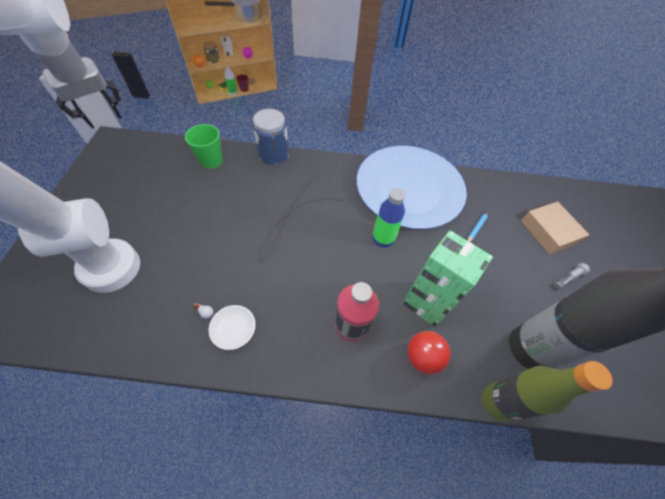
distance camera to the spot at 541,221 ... 733 mm
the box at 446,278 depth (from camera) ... 505 mm
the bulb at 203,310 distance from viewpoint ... 603 mm
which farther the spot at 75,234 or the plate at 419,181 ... the plate at 419,181
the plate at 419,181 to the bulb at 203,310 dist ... 578 mm
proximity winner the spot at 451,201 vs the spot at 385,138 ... the spot at 451,201
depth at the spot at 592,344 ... 461 mm
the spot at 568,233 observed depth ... 719 mm
